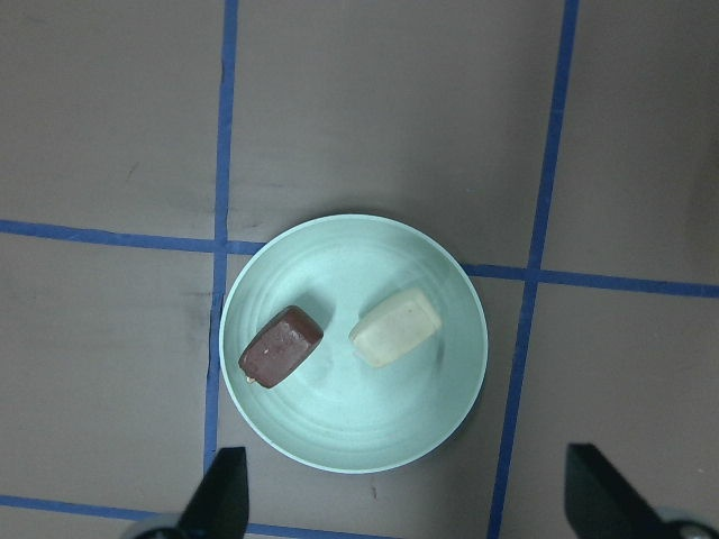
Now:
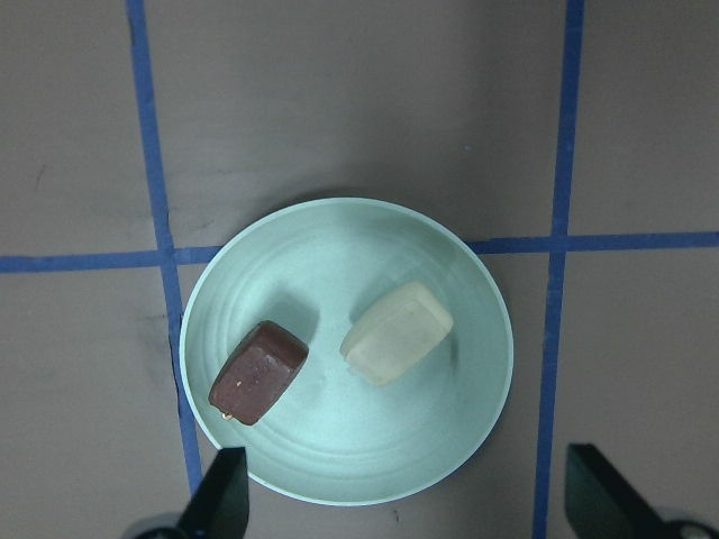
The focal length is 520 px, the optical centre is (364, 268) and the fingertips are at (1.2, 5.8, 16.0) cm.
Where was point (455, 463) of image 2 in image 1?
[430, 446]
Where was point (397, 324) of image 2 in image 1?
[397, 318]
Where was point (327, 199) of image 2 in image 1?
[355, 215]
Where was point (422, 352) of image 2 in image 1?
[415, 342]
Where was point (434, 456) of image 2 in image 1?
[412, 440]
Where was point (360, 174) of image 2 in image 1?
[382, 200]
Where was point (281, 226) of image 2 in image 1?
[315, 232]
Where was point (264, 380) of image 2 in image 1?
[287, 350]
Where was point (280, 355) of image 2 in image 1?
[302, 332]
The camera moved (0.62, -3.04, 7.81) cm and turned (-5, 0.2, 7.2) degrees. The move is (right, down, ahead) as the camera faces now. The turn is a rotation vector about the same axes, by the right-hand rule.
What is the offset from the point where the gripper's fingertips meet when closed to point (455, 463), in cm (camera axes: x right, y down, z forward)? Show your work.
Same point in image 1: (430, 446)
Lens distortion: small
With the camera's turn undone = (430, 446) rotated by (5, -0.2, -7.2) degrees = (445, 387)
Shift in y = 387 − 463 = -76 px
Pixels from centre = 387 − 268 = 119 px
Depth = (focal length × move down − pixels from centre × move ahead) ÷ shift = (520 × (-3.04) − 119 × 7.81) ÷ (-76) = (-1580.8 − 929.39) ÷ (-76) = -2510.19 ÷ (-76) = 33.0 cm
Right of the camera = (x − centre x) × depth ÷ focal length = (455 − 364) × 33.0 ÷ 520 = 5.8 cm
Down from the camera = (y − centre y) × depth ÷ focal length = (463 − 268) × 33.0 ÷ 520 = 12.4 cm
Offset = (right, down, depth) − fingertips = (5.8, 12.4, 33.0) − (1.2, 5.8, 16.0) = (4.6, 6.6, 17.0) cm
If I closed now, would that point be between the fingertips? no
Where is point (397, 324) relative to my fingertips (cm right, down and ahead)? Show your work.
Same point in image 1: (397, 318)
Lens distortion: small
With the camera's turn undone = (397, 318) rotated by (5, -0.2, -7.2) degrees = (398, 268)
Shift in y = 268 − 324 = -56 px
Pixels from centre = 268 − 268 = 0 px
Depth = (focal length × move down − pixels from centre × move ahead) ÷ shift = (520 × (-3.04) − 0 × 7.81) ÷ (-56) = (-1580.8 − 0) ÷ (-56) = -1580.8 ÷ (-56) = 28.2 cm
Right of the camera = (x − centre x) × depth ÷ focal length = (397 − 364) × 28.2 ÷ 520 = 1.8 cm
Down from the camera = (y − centre y) × depth ÷ focal length = (324 − 268) × 28.2 ÷ 520 = 3.0 cm
Offset = (right, down, depth) − fingertips = (1.8, 3.0, 28.2) − (1.2, 5.8, 16.0) = (0.6, -2.8, 12.2) cm
If I closed now, would that point be between the fingertips? no
